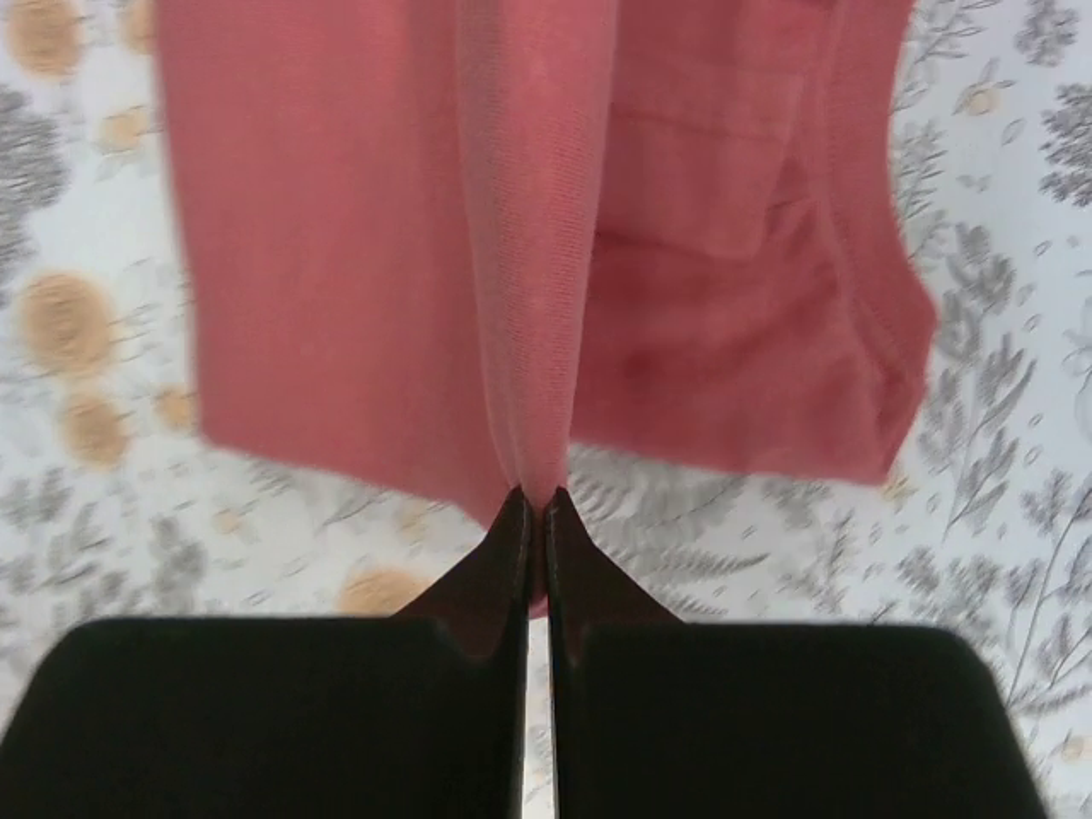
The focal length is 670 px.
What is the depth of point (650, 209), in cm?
22.2
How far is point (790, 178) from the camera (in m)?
0.218
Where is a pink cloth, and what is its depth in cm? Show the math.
Pixel: (676, 214)
Edges: (188, 260), (905, 260)
Apparent size = 905 - 188 = 717 px
Actual size ≈ 25.5 cm
Depth = focal length × actual size / apparent size = 670 × 25.5 / 717 = 23.8 cm
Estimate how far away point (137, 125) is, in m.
0.243
